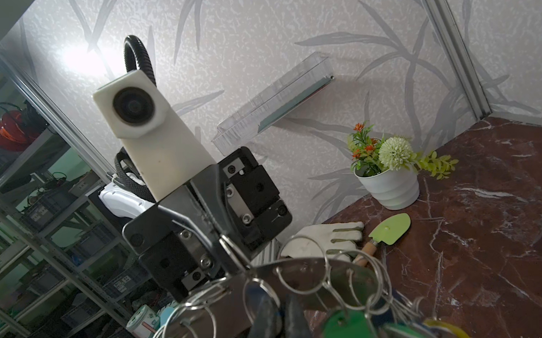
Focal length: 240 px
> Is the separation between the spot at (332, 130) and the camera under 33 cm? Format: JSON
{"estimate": false}
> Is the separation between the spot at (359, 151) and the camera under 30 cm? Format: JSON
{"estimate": false}
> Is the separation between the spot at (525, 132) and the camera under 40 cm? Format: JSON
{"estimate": false}
